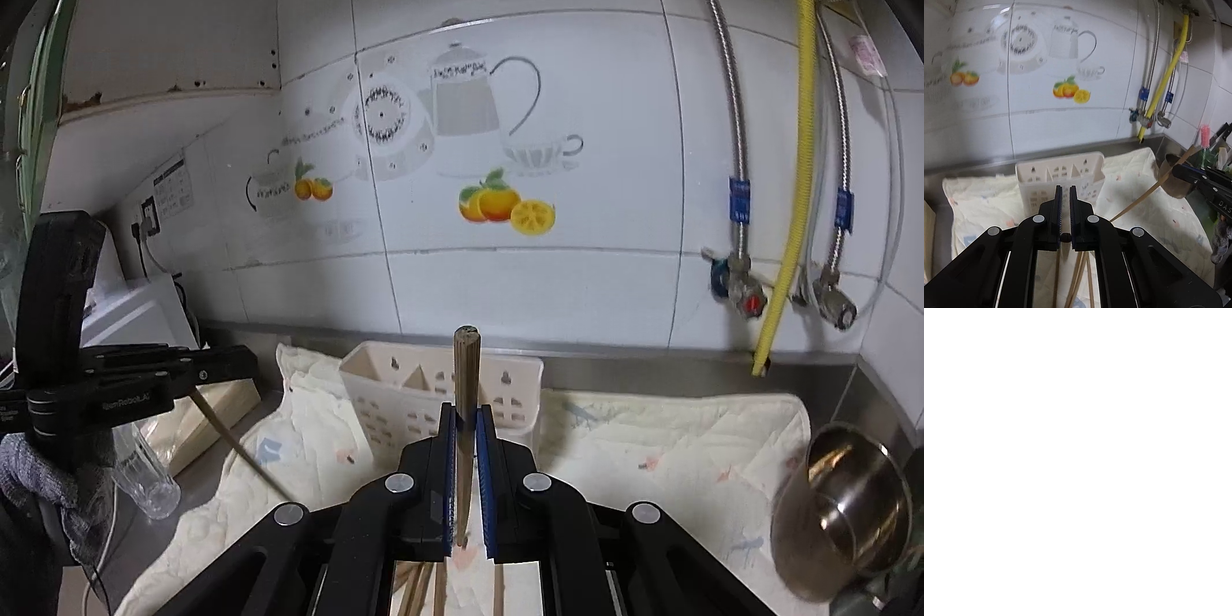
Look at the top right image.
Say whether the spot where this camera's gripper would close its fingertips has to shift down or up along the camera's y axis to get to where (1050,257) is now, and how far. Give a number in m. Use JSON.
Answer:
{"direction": "down", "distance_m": 0.189}

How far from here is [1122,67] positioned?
0.340 meters

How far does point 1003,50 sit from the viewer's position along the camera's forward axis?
0.199 metres

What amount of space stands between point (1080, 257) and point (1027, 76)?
1.316ft

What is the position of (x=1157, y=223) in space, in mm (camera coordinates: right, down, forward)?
(238, 202, 349)

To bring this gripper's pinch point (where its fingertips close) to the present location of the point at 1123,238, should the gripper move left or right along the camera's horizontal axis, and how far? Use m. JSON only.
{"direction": "right", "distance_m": 0.037}

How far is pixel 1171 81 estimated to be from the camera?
40.1cm

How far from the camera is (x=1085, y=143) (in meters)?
0.435

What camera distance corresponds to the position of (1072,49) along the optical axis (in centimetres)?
26.0

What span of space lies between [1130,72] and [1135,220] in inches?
16.52

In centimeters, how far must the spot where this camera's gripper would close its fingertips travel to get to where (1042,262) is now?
23.1

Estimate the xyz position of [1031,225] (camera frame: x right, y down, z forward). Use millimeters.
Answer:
(-25, 39, 69)

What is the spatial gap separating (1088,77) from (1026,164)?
0.812 feet

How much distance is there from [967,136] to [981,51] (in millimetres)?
188

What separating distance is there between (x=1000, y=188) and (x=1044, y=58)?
1.053ft

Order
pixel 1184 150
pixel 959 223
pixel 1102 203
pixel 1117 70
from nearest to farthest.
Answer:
pixel 959 223, pixel 1117 70, pixel 1102 203, pixel 1184 150

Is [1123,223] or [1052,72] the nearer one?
[1052,72]

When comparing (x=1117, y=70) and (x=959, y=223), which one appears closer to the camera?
(x=959, y=223)

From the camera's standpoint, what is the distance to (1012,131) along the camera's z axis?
31.1cm

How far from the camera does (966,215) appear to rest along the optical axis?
263mm

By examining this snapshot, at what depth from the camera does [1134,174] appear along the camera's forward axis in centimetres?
51.9

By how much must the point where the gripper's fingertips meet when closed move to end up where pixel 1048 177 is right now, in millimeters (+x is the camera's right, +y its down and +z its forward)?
(-56, 20, 190)

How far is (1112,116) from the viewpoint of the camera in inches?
16.78

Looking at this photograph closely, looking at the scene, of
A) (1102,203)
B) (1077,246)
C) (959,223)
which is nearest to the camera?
(1077,246)

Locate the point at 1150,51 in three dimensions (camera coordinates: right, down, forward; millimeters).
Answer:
(242, -328, 340)

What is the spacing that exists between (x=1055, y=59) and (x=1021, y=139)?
0.201 m
